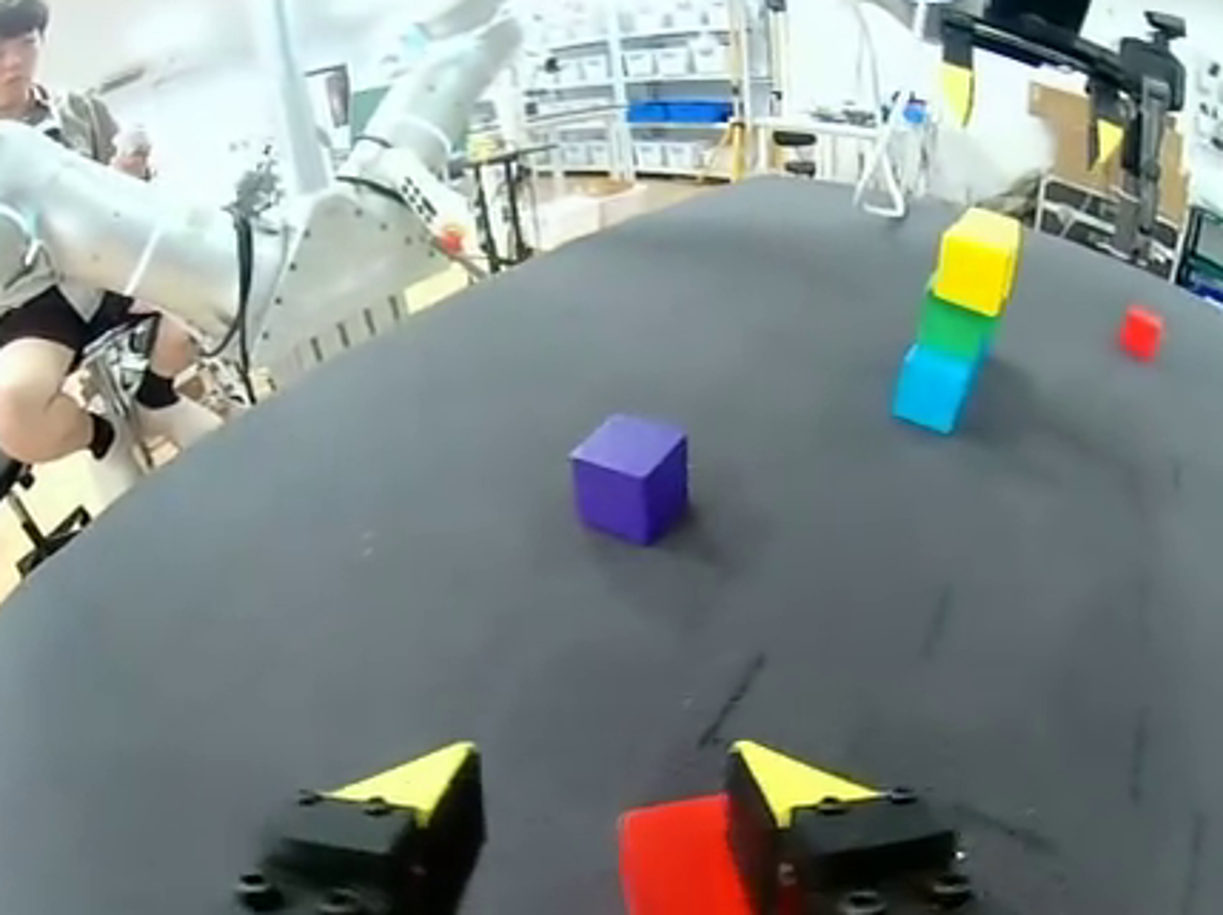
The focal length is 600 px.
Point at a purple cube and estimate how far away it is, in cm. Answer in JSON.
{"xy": [628, 468], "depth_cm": 18.9}
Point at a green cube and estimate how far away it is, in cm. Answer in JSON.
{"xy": [953, 329], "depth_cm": 23.0}
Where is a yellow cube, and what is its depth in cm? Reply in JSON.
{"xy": [979, 255], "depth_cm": 19.7}
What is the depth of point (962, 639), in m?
0.165
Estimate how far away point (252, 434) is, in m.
0.296
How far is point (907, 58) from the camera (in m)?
2.650
